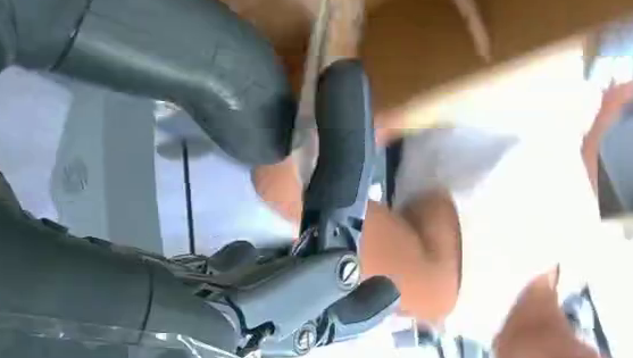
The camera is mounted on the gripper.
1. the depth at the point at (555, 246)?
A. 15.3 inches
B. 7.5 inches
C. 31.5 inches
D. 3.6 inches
C
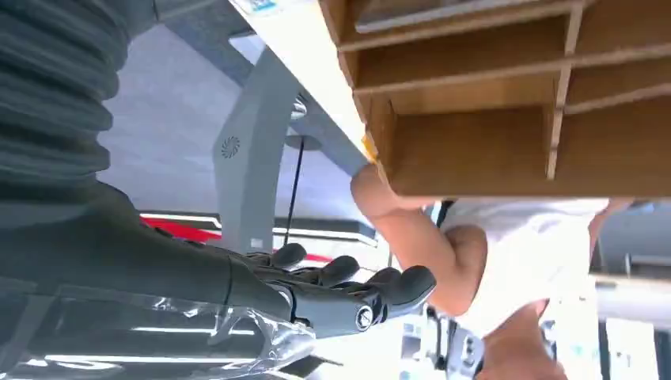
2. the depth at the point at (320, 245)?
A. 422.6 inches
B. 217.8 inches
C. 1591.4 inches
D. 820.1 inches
B
